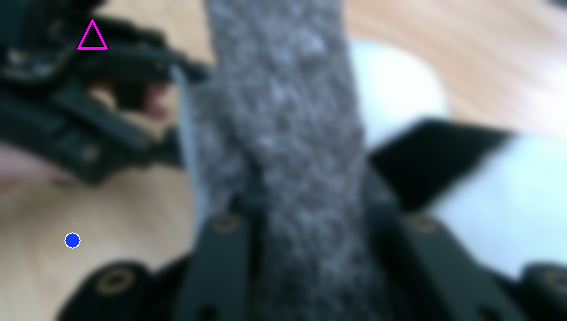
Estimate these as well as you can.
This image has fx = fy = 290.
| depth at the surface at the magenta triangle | 16.5 cm |
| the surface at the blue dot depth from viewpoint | 22.9 cm |
